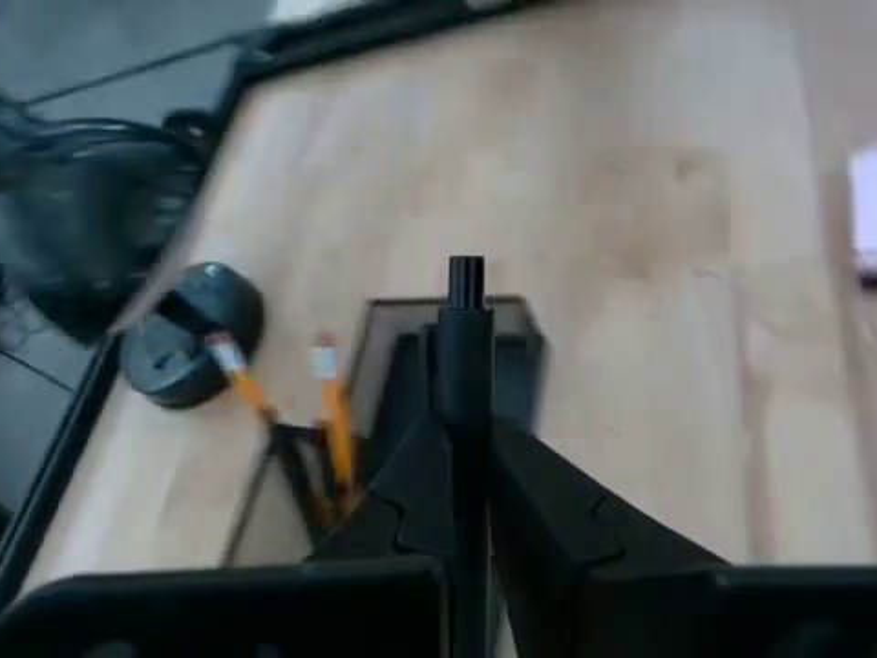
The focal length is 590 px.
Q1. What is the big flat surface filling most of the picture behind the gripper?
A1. It is a light wooden tabletop.

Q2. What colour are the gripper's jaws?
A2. The gripper's jaws are black.

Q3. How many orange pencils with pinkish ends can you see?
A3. Two pencils.

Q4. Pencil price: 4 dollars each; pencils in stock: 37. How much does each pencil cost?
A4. Each pencil costs 4 dollars.

